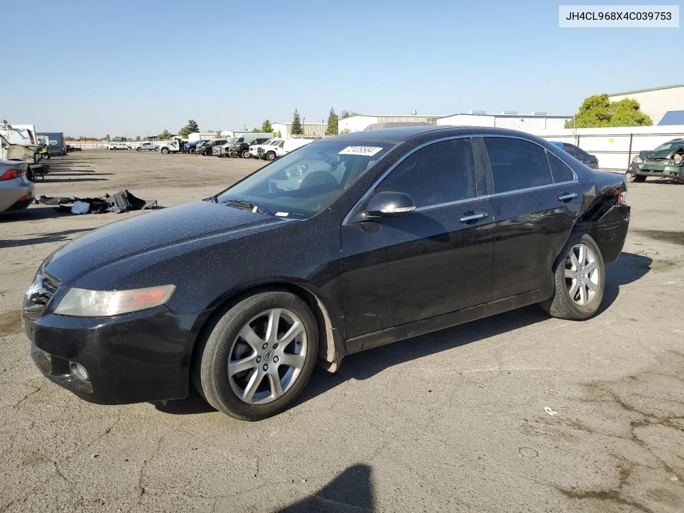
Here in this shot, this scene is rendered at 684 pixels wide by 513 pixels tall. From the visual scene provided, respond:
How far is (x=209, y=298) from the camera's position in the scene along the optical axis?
2.96m

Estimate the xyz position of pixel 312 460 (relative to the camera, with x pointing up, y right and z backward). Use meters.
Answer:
(-1.05, -0.15, -2.85)

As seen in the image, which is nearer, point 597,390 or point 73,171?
point 597,390

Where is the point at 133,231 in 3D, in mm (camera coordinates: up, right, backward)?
(161, -1351, -3605)

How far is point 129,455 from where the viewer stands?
114 inches

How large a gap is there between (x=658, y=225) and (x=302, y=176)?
849 centimetres

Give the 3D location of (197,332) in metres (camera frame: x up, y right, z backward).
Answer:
(-0.40, -0.77, -2.95)

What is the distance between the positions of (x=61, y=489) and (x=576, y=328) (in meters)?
3.96

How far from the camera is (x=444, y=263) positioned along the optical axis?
3.81m

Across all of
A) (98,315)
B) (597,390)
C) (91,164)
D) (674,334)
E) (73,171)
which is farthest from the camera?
(91,164)

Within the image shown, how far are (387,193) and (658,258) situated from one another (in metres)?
5.52

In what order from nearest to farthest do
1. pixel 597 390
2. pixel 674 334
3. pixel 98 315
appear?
pixel 98 315 < pixel 597 390 < pixel 674 334

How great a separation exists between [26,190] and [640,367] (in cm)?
1136

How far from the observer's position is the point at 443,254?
3.79 metres

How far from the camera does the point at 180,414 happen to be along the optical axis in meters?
3.33

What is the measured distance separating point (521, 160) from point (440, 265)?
1.34 metres

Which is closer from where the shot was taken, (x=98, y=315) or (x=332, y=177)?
(x=98, y=315)

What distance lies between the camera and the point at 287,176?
4.27m

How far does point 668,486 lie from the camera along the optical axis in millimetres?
2629

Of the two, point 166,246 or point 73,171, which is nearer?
point 166,246

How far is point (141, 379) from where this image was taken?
291cm

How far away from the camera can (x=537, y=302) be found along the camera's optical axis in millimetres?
4840

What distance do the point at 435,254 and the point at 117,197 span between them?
10.4m
